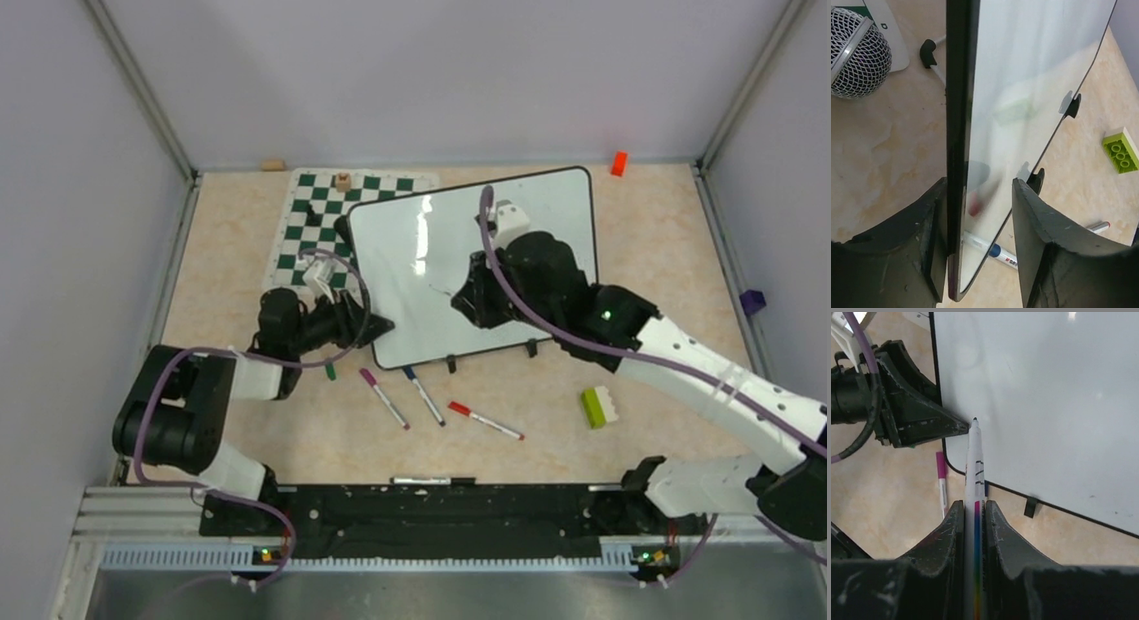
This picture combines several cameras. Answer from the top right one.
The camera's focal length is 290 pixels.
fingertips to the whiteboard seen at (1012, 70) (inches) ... 2.6
